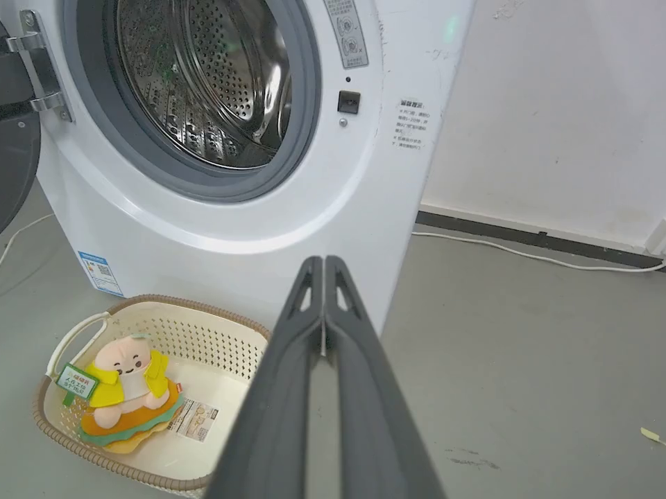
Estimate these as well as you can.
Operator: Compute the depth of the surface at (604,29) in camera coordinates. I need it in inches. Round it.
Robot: Approximately 26 inches.
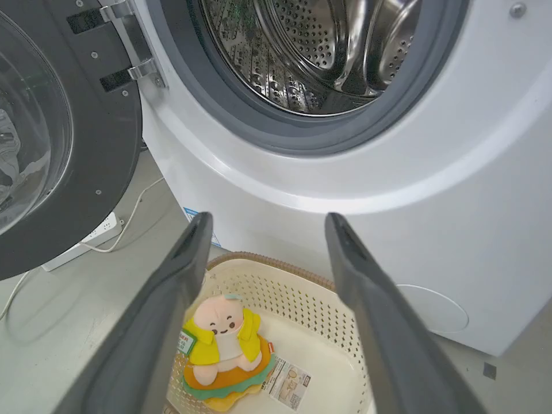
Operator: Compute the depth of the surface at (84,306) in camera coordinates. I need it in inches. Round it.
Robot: Approximately 26 inches.
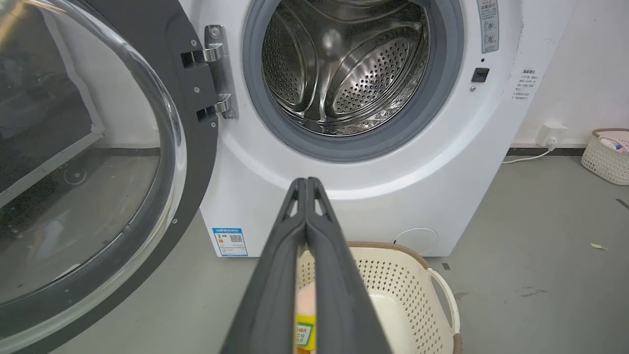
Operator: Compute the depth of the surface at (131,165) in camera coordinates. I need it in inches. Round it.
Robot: Approximately 11 inches.
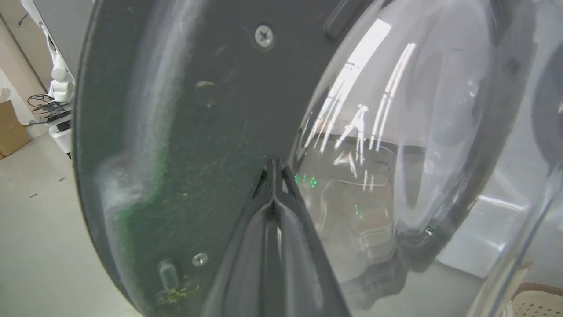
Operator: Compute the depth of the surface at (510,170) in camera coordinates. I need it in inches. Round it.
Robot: Approximately 14 inches.
